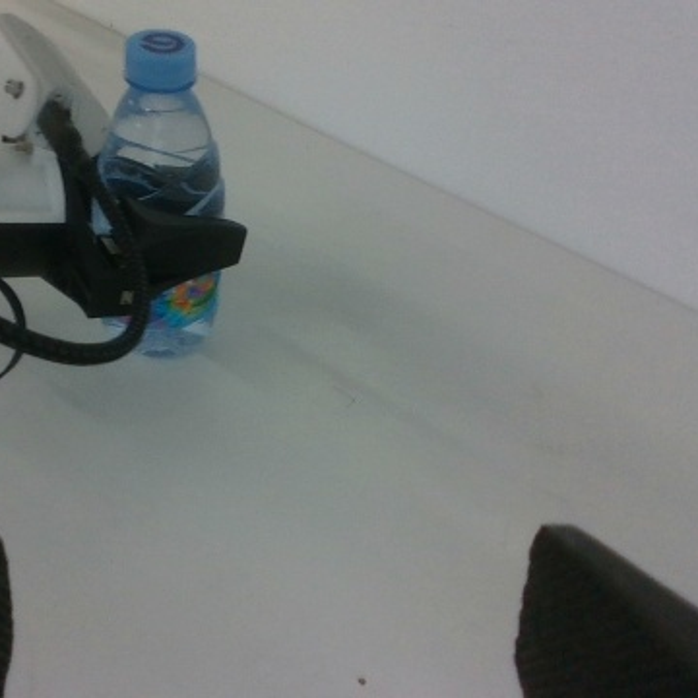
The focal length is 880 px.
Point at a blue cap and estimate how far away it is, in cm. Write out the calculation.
Location: (158, 47)
Opposite edges: (126, 61), (194, 61)
Apparent span = 194 − 126 = 68 px
Real span ≈ 2.9 cm
Distance from the camera = focal length × real span ÷ apparent span = 880 × 2.9 ÷ 68 = 37.5 cm
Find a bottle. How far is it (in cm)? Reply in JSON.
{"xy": [158, 163], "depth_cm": 39.3}
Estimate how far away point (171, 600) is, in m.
0.39
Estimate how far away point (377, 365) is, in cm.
50.9
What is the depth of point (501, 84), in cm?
54.7
